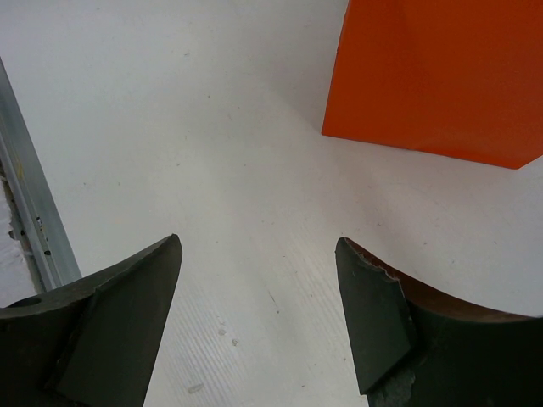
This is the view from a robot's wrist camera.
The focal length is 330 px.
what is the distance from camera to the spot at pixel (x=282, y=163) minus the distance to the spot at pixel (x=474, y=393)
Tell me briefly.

The spot at pixel (x=282, y=163) is farther by 30.1 cm.

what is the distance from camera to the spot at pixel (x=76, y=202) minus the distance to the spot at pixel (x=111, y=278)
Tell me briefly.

The spot at pixel (x=76, y=202) is farther by 25.7 cm.

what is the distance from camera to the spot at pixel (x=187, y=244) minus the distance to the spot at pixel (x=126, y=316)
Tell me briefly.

The spot at pixel (x=187, y=244) is farther by 23.9 cm.

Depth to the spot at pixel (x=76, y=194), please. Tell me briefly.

Looks like 35.3 cm.

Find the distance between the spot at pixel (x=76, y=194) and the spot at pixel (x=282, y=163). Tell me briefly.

My estimate is 22.2 cm.

